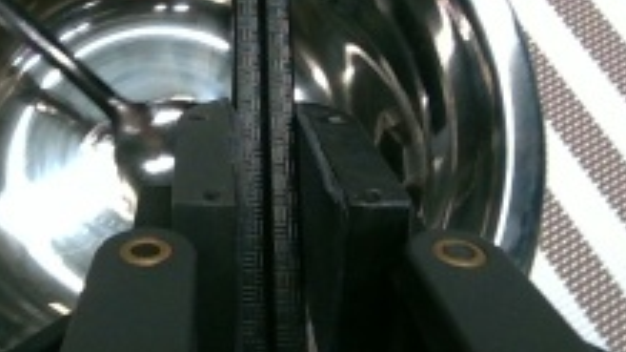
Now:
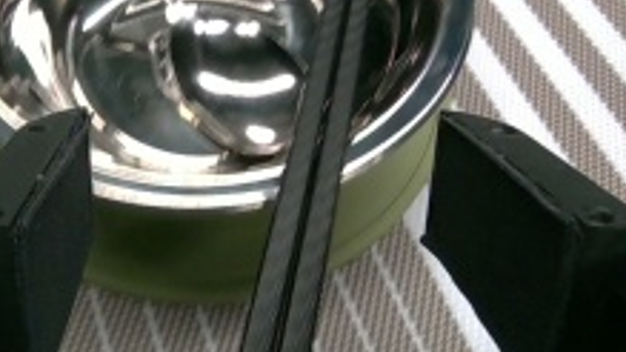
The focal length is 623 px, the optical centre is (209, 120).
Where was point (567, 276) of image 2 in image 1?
on the gripper
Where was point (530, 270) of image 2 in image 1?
on the gripper
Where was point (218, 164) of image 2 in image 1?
hidden
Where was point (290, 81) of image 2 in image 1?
hidden
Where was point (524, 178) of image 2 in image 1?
on the gripper
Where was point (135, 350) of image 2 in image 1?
out of view
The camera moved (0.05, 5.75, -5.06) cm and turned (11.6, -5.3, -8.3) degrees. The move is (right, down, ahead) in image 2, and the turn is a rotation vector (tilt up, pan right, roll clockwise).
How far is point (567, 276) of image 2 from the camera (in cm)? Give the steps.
In image 1: it moves with the camera, so can't triangulate
Depth: about 6.8 cm
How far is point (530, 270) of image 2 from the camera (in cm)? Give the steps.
In image 1: it moves with the camera, so can't triangulate
Depth: about 7.4 cm
